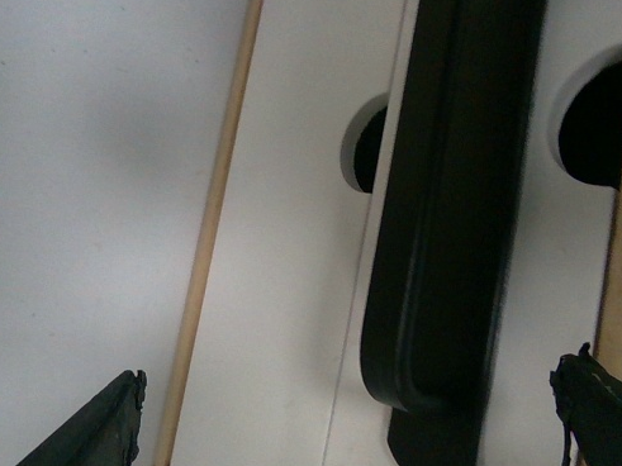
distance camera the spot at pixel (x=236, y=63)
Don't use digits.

Twenty-nine centimetres.

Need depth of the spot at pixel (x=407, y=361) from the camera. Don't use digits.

Twelve centimetres.

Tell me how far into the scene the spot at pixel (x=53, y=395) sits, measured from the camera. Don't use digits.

Twenty-three centimetres.

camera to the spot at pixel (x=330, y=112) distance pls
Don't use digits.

Twenty-one centimetres.

